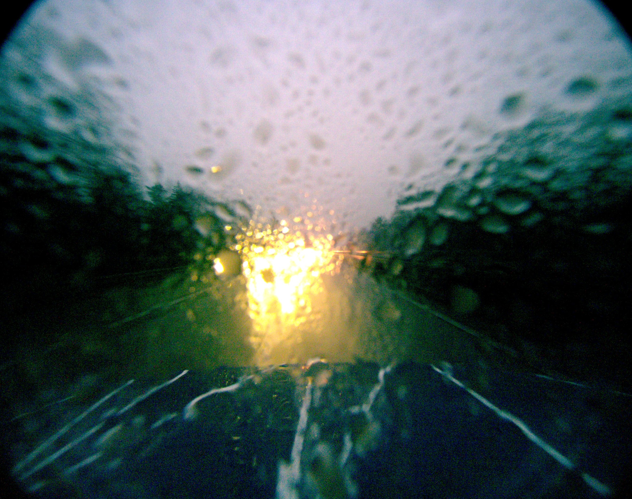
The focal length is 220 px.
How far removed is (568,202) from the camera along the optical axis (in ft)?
88.4

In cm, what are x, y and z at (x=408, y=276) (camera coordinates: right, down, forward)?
(474, 127, 1155)

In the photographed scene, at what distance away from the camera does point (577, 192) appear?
2505 cm

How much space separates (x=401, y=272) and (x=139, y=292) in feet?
42.6

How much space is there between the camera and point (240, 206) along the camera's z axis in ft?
246

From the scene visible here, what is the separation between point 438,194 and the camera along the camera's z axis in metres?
61.5

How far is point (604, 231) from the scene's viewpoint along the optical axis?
2261cm

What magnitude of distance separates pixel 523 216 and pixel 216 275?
42.6 metres

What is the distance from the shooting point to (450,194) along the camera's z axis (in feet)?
187

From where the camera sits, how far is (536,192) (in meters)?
33.4

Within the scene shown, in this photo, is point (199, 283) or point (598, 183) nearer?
point (199, 283)

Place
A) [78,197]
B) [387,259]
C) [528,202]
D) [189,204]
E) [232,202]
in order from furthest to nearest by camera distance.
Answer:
[232,202], [189,204], [528,202], [78,197], [387,259]

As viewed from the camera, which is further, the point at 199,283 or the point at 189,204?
the point at 189,204

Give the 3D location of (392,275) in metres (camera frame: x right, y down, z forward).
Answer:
(3.86, 1.23, 11.39)

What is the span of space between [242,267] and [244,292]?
51.3ft

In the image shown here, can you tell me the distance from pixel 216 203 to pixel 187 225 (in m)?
8.08

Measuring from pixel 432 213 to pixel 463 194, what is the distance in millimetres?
6973

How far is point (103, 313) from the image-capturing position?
21.9 feet

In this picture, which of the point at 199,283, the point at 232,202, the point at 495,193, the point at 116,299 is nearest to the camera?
the point at 116,299

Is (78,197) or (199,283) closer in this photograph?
(199,283)

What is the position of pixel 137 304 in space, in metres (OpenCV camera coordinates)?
(-6.22, 1.82, 7.67)

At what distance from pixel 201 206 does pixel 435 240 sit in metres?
54.8

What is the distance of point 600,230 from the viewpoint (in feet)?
76.1
